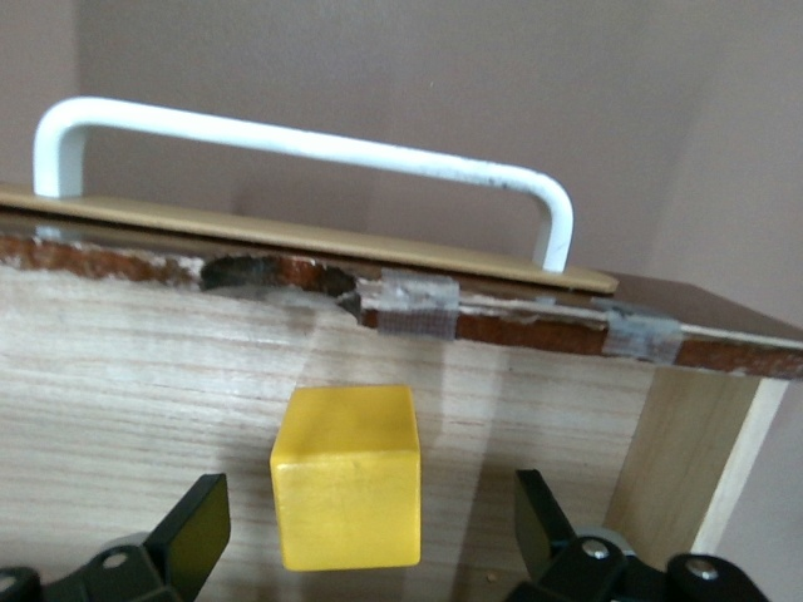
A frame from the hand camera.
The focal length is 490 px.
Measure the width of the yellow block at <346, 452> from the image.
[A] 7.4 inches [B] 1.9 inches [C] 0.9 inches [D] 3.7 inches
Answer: [B]
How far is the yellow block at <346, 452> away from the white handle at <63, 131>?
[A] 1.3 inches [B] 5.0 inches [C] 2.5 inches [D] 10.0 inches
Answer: [B]
